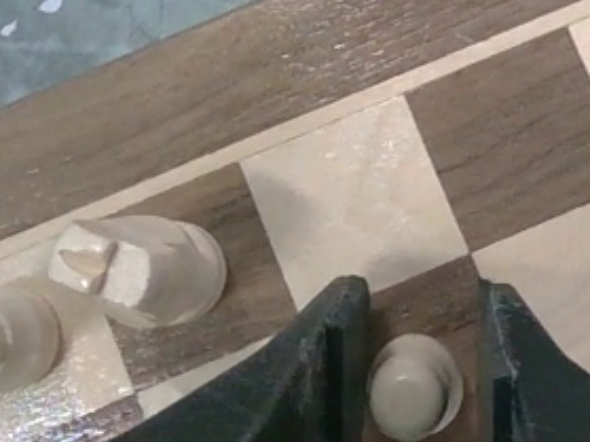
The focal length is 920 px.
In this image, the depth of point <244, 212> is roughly 16.1 cm.
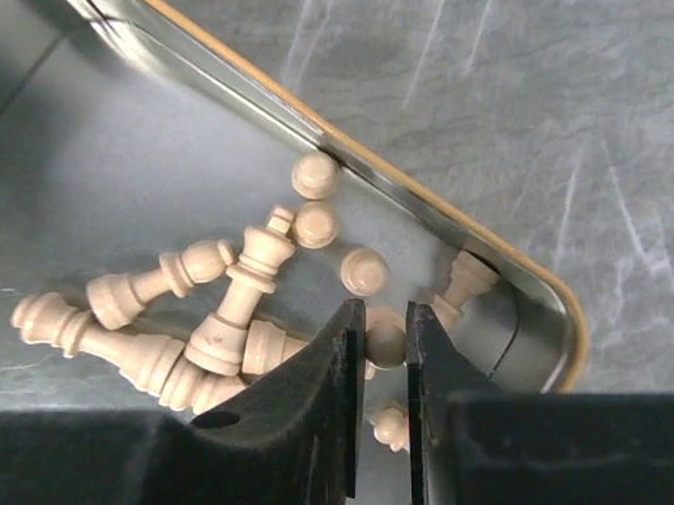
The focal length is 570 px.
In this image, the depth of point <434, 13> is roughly 20.2 cm.
